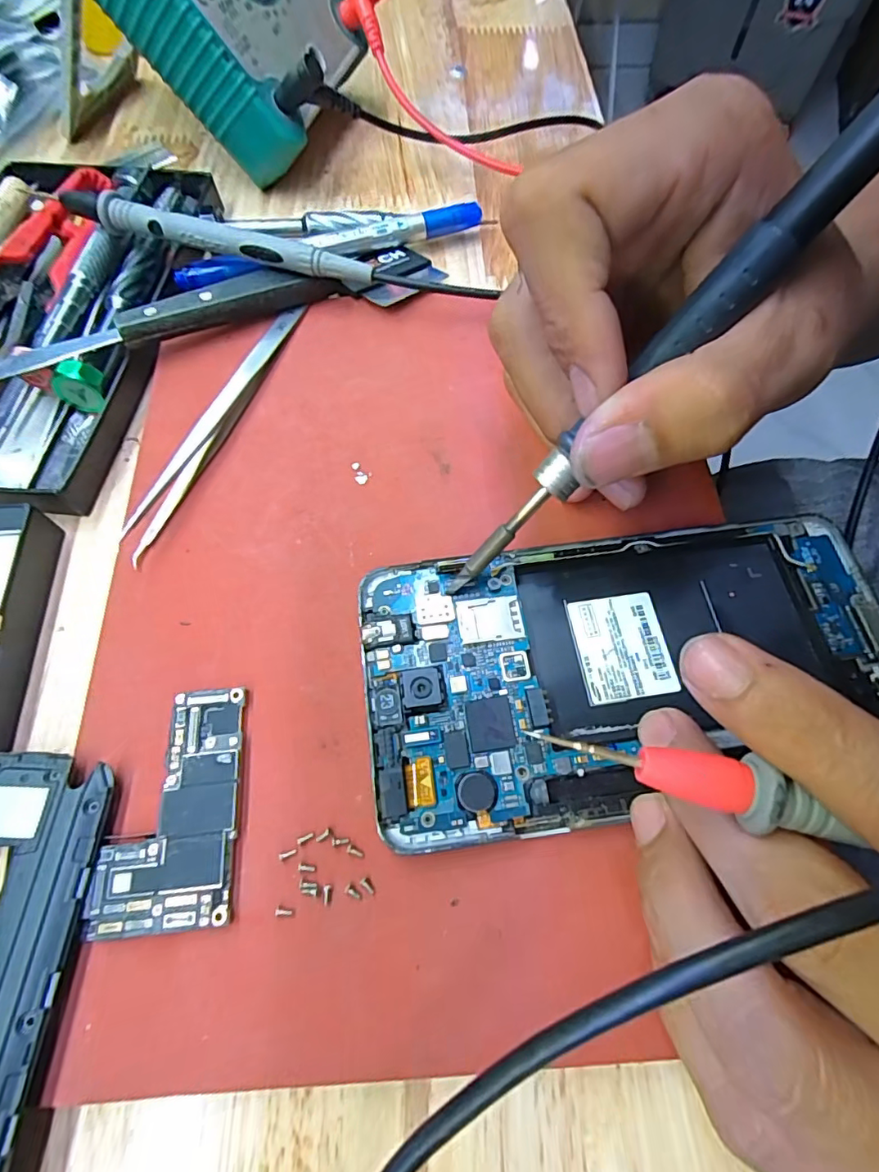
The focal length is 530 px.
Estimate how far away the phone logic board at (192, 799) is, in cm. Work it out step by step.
Edge pixels: (179, 693), (160, 934)
True size across the view: about 6.1 cm
Size in the image = sqrt((179 - 160)^2 + (934 - 693)^2) = 242 px
Distance from the camera = focal length * true size / size in the image = 530 * 6.1 / 242 = 13.4 cm
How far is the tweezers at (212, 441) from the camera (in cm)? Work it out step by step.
Edge pixels: (306, 306), (131, 556)
True size across the view: about 10.7 cm
Size in the image = sqrt((306 - 131)^2 + (556 - 306)^2) = 305 px
Distance from the camera = focal length * true size / size in the image = 530 * 10.7 / 305 = 18.6 cm
